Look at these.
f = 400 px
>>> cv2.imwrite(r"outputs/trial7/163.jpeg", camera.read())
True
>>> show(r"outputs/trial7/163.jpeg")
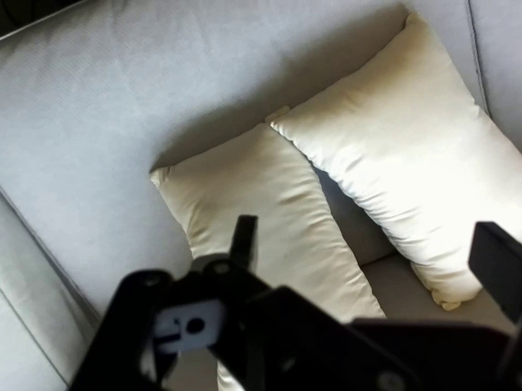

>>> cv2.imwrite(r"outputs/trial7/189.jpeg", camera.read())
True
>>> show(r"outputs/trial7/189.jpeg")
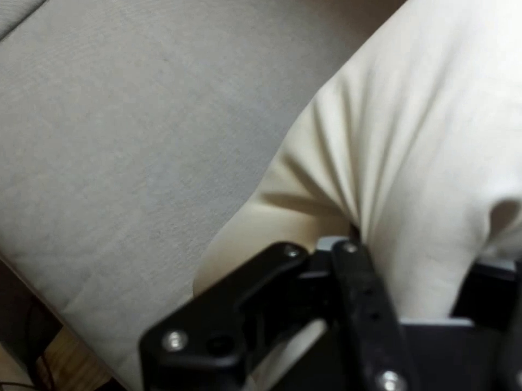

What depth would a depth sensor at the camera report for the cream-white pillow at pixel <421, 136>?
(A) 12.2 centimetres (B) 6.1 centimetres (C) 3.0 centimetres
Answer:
A
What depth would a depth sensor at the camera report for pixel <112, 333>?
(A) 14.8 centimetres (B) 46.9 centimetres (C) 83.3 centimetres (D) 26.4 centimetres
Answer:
B
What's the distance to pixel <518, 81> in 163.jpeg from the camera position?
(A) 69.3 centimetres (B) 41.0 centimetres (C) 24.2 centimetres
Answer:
A
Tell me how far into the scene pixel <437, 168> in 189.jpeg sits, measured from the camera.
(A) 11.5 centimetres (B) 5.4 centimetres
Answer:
A
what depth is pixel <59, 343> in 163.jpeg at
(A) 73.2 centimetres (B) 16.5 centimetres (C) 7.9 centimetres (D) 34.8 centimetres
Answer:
A
